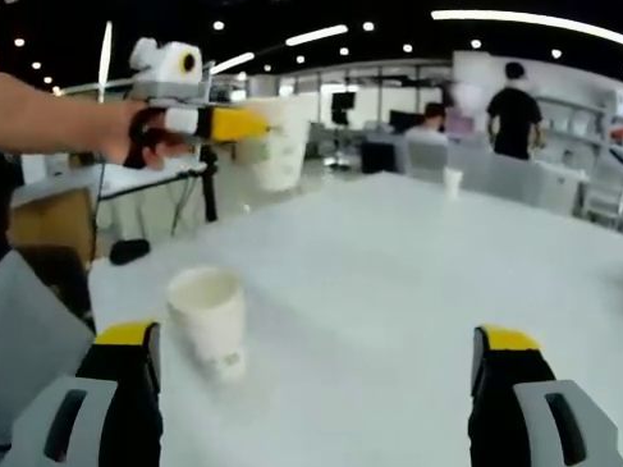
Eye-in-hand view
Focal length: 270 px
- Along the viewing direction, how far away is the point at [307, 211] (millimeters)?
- It's about 736 mm away.
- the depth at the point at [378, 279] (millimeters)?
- 436 mm.
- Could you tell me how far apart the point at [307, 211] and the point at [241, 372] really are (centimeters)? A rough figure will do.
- 52 cm or so.
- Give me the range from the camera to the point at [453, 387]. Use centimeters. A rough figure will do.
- I'd estimate 23 cm.
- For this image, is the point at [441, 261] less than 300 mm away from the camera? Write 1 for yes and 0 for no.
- 0
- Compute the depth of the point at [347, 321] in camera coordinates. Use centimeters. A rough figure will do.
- Roughly 35 cm from the viewpoint.
